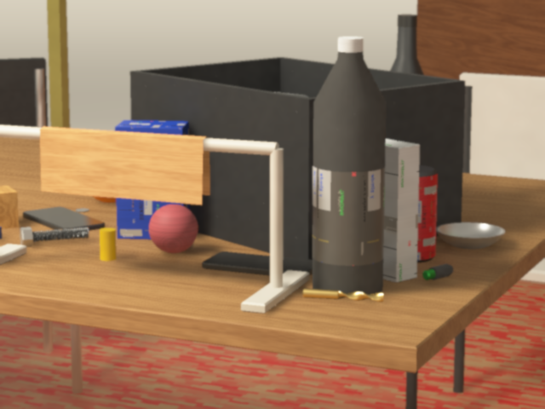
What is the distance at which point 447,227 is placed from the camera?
6.801 feet

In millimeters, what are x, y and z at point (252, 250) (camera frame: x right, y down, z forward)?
(-27, 64, 2012)

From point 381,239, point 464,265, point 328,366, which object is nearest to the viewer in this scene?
point 381,239

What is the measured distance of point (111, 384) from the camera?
3956 millimetres

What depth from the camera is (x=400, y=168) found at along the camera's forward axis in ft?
5.970

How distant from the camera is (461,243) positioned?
6.578 feet

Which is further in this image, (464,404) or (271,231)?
(464,404)

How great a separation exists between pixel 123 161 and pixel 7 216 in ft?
1.288

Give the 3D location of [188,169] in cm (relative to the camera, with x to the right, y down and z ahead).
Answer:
(-10.2, -4.2, 178.2)

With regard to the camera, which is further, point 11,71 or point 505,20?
point 505,20

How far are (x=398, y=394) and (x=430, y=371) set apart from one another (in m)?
0.225

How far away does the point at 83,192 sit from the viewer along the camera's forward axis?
1836 mm

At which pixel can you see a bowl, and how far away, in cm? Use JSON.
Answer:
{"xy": [470, 234], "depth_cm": 207.5}

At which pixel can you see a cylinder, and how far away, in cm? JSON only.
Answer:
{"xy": [107, 244], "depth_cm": 195.0}

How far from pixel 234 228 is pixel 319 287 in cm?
28.4

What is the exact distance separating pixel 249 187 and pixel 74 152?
283 millimetres

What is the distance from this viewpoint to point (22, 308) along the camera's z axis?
179.8 cm

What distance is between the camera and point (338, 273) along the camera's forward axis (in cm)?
177.7

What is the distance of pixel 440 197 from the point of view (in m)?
2.090
